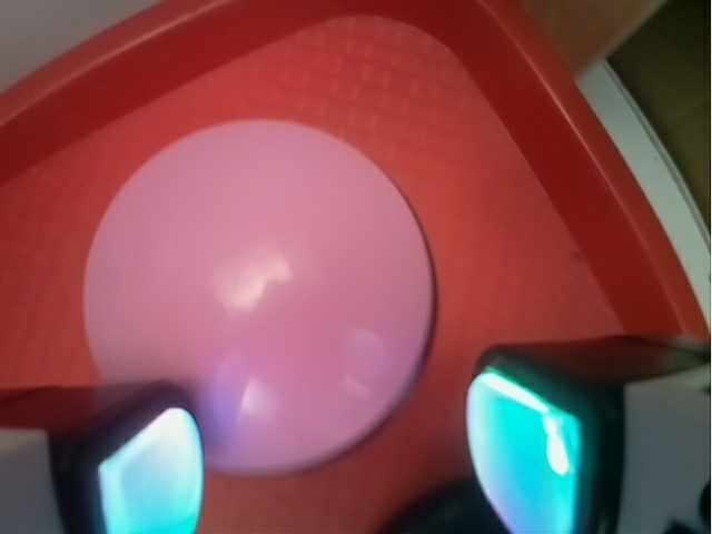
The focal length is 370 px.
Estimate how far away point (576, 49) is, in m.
0.099
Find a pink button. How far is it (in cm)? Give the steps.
Location: (258, 277)
Edge pixels: (129, 181), (398, 401)
Apparent span = sqrt((398 - 129)**2 + (401 - 181)**2) = 348 px
Actual span ~ 7.1 cm
Distance = focal length * actual span / apparent span = 370 * 7.1 / 348 = 7.5 cm
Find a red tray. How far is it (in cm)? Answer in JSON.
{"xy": [550, 245], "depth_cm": 11.3}
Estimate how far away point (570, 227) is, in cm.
11.4
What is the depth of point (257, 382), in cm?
7.1
